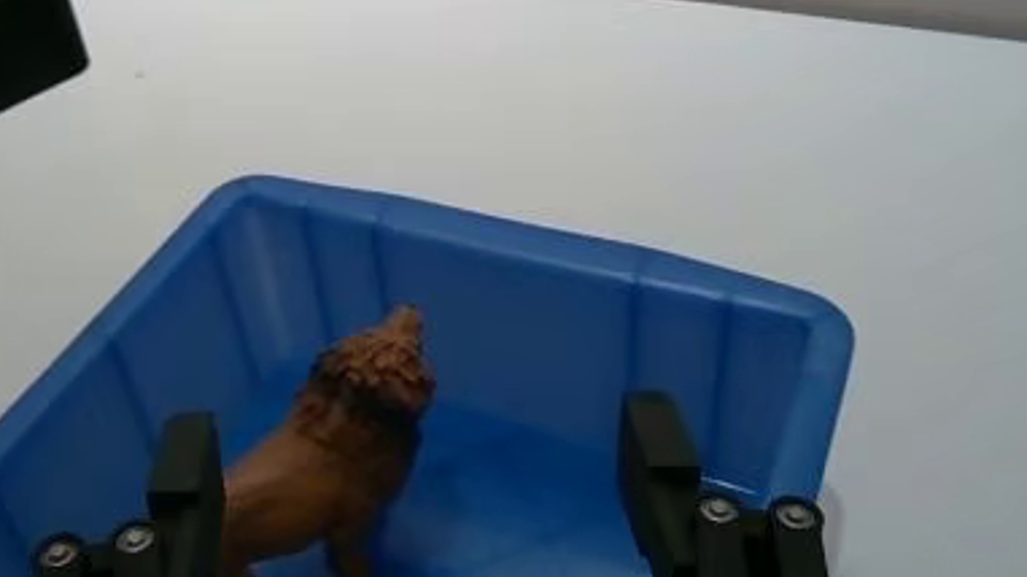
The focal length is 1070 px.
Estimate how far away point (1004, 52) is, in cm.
44.1
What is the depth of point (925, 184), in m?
0.384
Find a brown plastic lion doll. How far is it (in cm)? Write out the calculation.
Position in the image: (330, 465)
Edge pixels: (269, 434), (403, 490)
Span in the image = sqrt((403 - 269)^2 + (490 - 434)^2) = 145 px
Actual span: about 3.6 cm
Depth = focal length * actual span / span in the image = 1070 * 3.6 / 145 = 26.6 cm
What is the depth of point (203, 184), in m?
0.439
